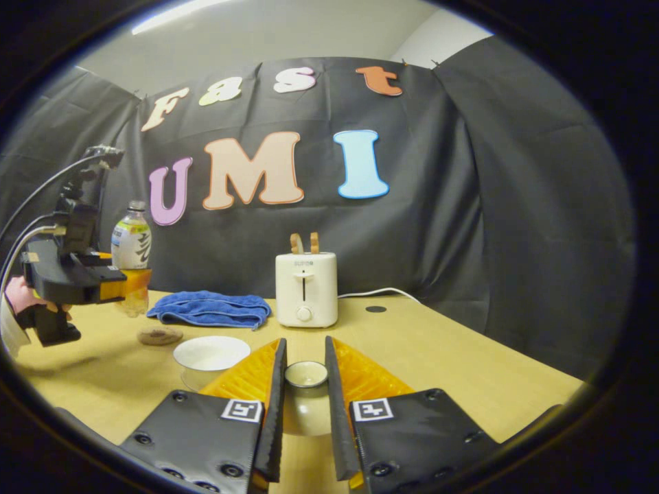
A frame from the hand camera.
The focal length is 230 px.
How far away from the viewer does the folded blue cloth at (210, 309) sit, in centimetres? about 45cm
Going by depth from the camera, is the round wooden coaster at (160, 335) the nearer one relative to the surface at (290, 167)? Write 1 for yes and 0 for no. 1
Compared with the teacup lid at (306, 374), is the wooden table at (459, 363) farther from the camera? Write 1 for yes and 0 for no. 1
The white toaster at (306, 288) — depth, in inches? about 17in
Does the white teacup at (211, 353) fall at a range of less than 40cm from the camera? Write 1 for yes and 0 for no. 1
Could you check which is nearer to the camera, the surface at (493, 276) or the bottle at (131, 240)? the bottle at (131, 240)
